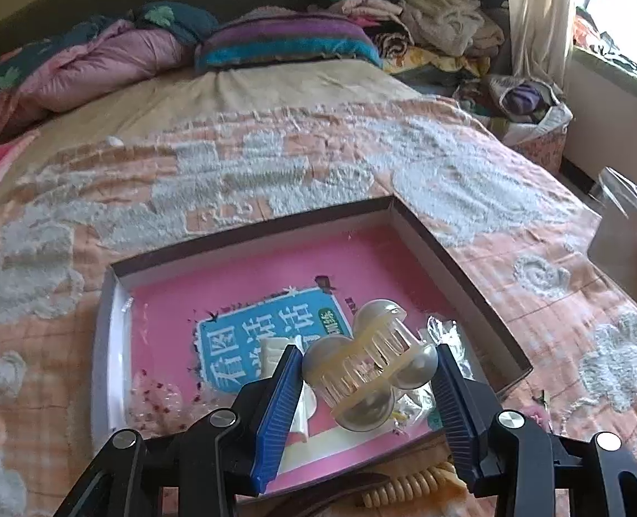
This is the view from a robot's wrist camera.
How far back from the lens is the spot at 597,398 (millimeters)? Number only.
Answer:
208
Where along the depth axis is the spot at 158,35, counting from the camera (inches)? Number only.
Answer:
35.2
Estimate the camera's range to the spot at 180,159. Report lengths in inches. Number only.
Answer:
19.4
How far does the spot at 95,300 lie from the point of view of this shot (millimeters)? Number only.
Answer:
297
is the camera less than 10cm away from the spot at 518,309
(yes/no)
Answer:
No.
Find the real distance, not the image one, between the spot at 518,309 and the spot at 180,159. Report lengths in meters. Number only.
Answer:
0.502
